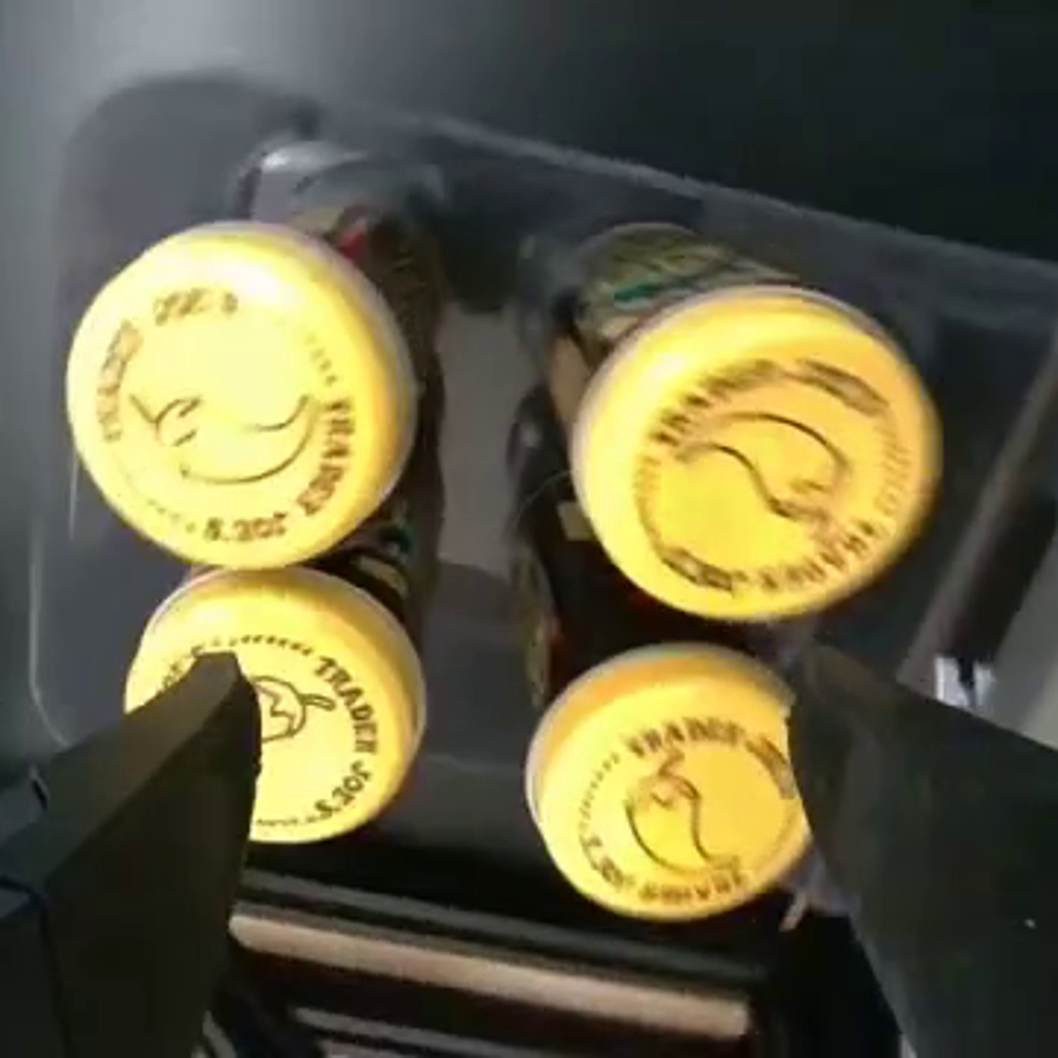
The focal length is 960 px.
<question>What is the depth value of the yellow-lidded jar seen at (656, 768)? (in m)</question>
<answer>Roughly 0.157 m</answer>
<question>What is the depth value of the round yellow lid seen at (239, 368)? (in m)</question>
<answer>Roughly 0.133 m</answer>
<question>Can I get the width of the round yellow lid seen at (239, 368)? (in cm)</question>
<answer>Roughly 4.8 cm</answer>
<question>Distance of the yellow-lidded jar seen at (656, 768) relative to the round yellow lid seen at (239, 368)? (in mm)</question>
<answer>Roughly 92 mm</answer>
